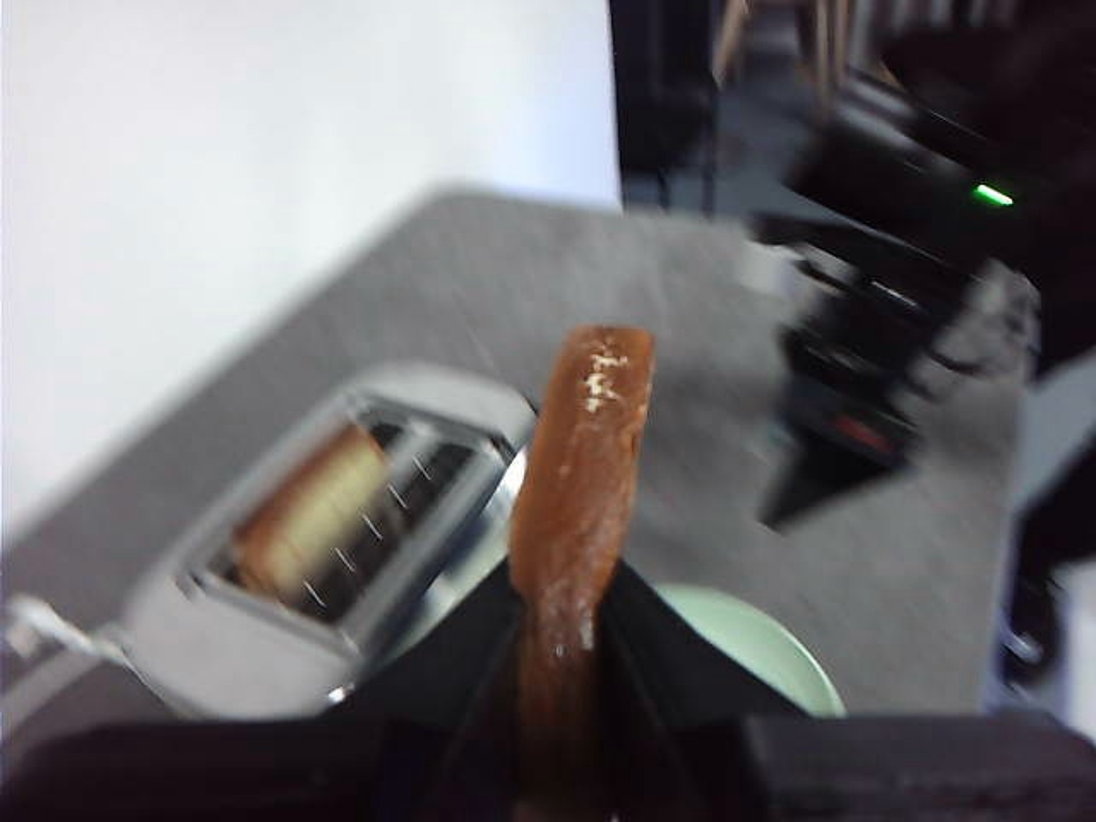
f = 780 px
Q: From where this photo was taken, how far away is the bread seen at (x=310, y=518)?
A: ~41.3 centimetres
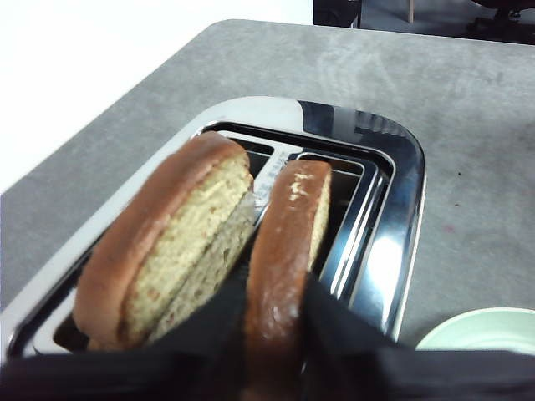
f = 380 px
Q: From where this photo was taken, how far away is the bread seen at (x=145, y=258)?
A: ~13.1 centimetres
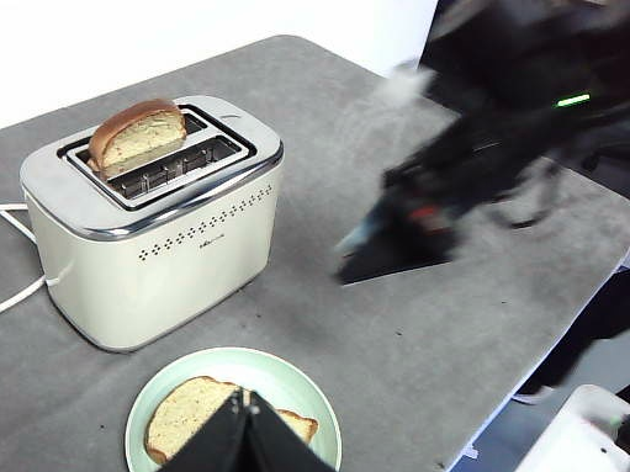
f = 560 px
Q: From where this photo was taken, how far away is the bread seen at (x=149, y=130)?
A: ~51.8 centimetres
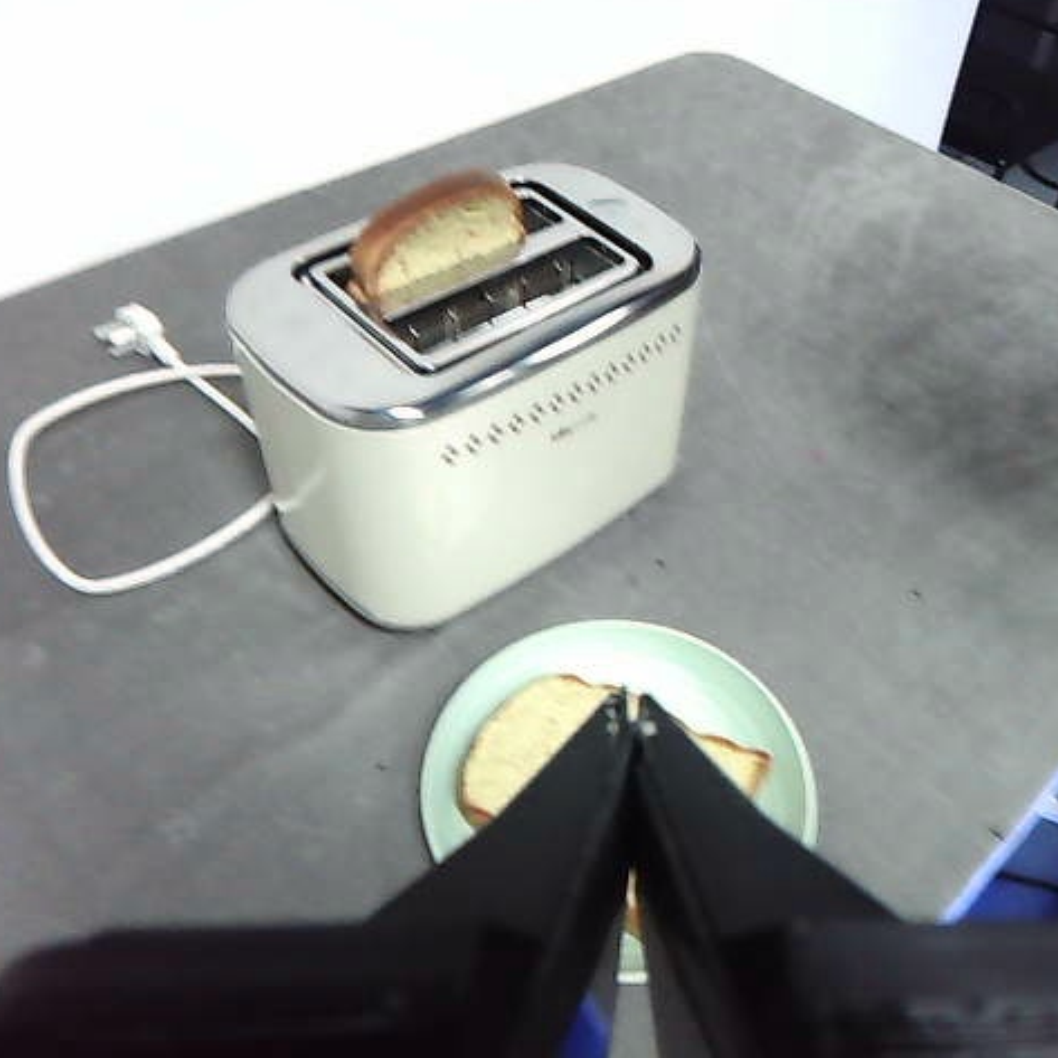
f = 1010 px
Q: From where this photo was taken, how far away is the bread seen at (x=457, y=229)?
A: ~52.1 centimetres
